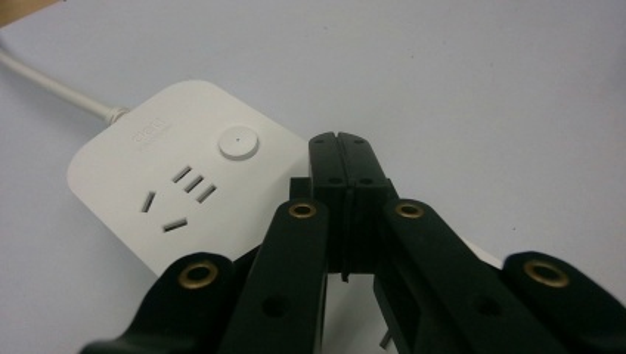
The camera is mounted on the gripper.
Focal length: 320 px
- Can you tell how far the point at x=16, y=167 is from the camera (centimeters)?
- In camera coordinates, the point at x=16, y=167 has a depth of 15.1 cm.
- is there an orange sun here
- No
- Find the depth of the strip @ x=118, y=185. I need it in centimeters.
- The strip @ x=118, y=185 is at a depth of 11.1 cm.
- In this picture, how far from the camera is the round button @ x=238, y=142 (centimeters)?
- The camera is separated from the round button @ x=238, y=142 by 11.9 cm.
